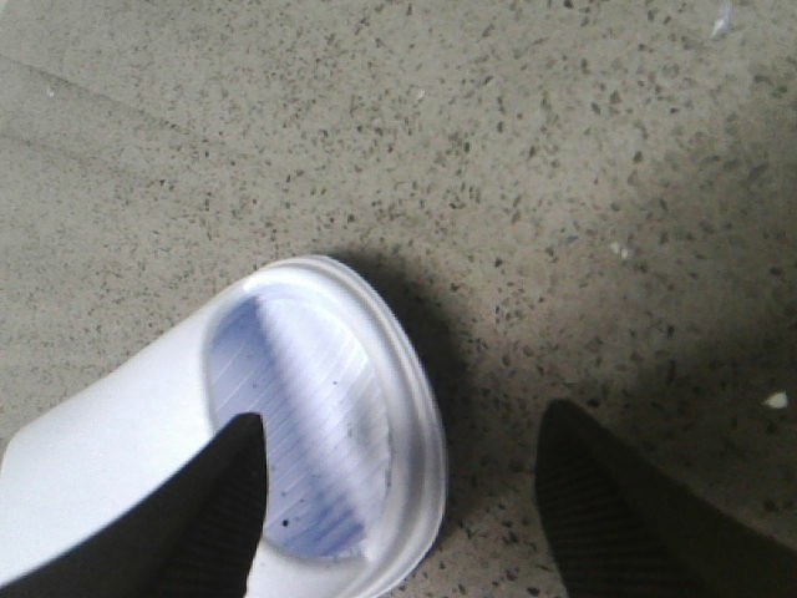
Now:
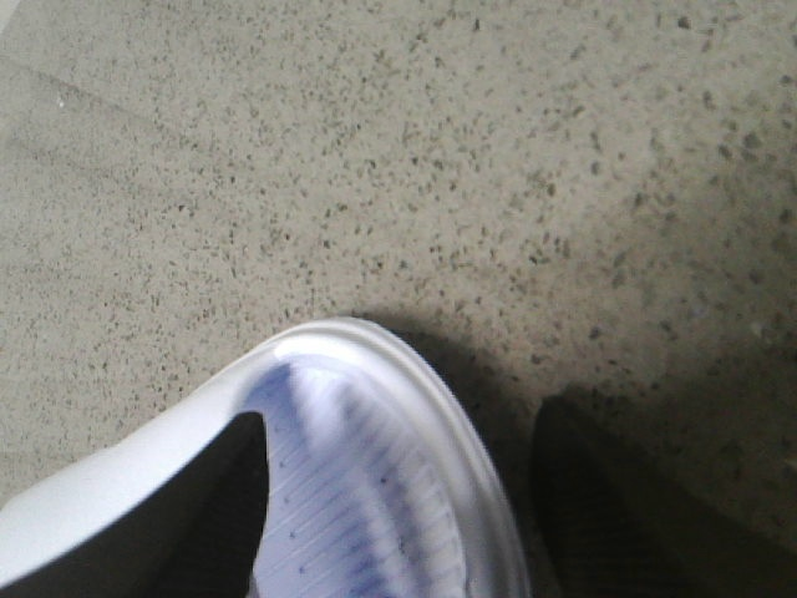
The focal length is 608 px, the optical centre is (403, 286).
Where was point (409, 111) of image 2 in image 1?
[354, 86]
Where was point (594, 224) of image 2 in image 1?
[499, 174]
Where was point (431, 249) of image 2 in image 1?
[373, 203]
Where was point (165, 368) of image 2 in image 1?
[151, 324]
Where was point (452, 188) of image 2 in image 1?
[390, 150]
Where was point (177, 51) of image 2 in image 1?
[156, 41]
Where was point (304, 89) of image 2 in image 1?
[267, 70]
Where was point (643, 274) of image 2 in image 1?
[534, 211]
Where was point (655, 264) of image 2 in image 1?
[543, 203]
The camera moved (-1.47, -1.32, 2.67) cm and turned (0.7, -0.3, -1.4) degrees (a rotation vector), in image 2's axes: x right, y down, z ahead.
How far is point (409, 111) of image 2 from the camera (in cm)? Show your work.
Match in image 1: (354, 86)
Lens distortion: small
Without the rotation = (354, 86) rotated by (-0.7, 0.3, 1.4) degrees = (362, 93)
Shift in x = 362 - 409 = -47 px
Pixels from centre = 362 - 403 = -41 px
Depth = (focal length · move right - pixels from centre · move ahead) / shift = (608 · (-1.47) - (-41) · 2.67) / (-47) = (-893.76 - (-109.47)) / (-47) = -784.29 / (-47) = 16.7 cm
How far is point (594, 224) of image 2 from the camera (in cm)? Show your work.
Match in image 1: (499, 174)
Lens distortion: small
Without the rotation = (499, 174) rotated by (-0.7, 0.3, 1.4) degrees = (505, 184)
Shift in x = 505 - 594 = -89 px
Pixels from centre = 505 - 403 = 102 px
Depth = (focal length · move right - pixels from centre · move ahead) / shift = (608 · (-1.47) - 102 · 2.67) / (-89) = (-893.76 - 272.34) / (-89) = -1166.1 / (-89) = 13.1 cm
